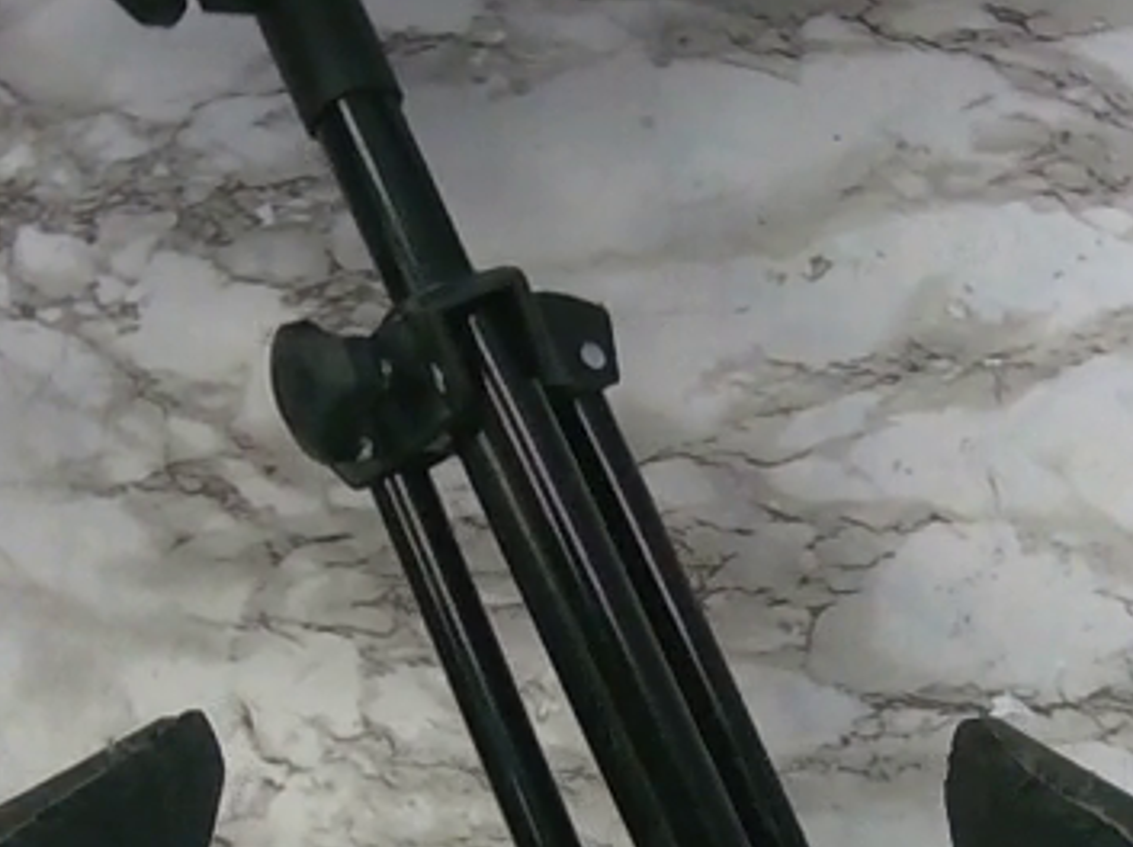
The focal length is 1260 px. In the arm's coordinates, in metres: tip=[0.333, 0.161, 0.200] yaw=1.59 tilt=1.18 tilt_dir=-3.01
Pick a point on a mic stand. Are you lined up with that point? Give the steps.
Mic stand: pixel (489, 370)
Spot straight below the gripper: (685, 810)
Error right in the picture ≈ -0.028 m
Error up in the picture ≈ 0.074 m
Picture right, in the arm's axes = (cos(yaw), sin(yaw)) = (cos(1.59), sin(1.59)) = (-0.019, 1.000)
Picture up, in the arm's axes = (-sin(yaw), cos(yaw)) = (-1.000, -0.019)
Move = error right × picture right + error up × picture up = -0.028 × (-0.019, 1.000) + 0.074 × (-1.000, -0.019) = (-0.073, -0.029) m
Target = tip + move = (0.333, 0.161) + (-0.073, -0.029) = (0.260, 0.132) m
Distance to move = √((-0.073)² + (-0.029)²) = 0.079 m
Lined up (within 0.02 m)? 0.079 ≥ 0.02, so no
